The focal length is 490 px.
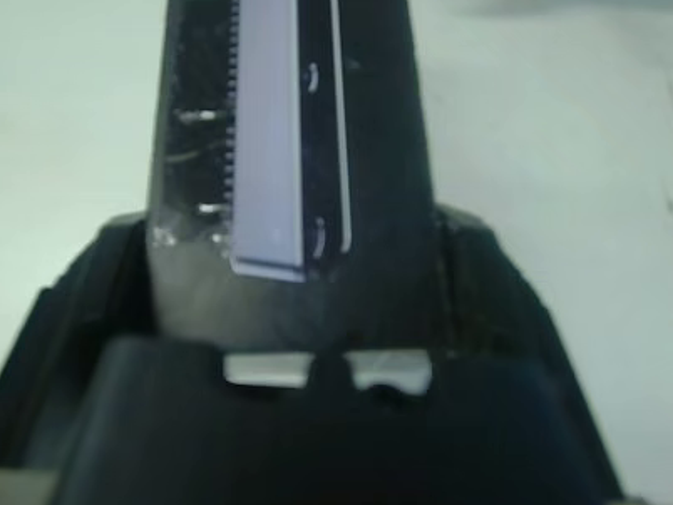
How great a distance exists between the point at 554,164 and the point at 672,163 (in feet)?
0.184

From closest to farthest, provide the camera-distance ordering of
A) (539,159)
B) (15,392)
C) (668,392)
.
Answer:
(15,392)
(668,392)
(539,159)

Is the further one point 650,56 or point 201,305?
point 650,56

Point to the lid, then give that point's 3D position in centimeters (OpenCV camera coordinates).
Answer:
(285, 104), at (-1.1, -3.1, 10.2)

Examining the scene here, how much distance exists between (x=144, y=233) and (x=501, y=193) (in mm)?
187

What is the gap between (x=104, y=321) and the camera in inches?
2.98

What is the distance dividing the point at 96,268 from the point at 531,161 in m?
0.220

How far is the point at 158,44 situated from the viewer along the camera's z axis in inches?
10.54

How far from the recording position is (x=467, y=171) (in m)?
0.247

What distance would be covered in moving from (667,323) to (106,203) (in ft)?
0.835

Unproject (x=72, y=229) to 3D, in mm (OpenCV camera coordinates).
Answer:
(-123, -11, 221)

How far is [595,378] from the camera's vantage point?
21.1 centimetres

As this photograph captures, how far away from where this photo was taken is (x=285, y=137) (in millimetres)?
100

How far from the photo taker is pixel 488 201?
241mm

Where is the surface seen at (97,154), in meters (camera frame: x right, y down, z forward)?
(-0.119, -0.049, 0.238)

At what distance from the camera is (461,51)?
0.277m

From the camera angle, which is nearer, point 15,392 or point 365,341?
point 15,392

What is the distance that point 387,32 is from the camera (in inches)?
4.33
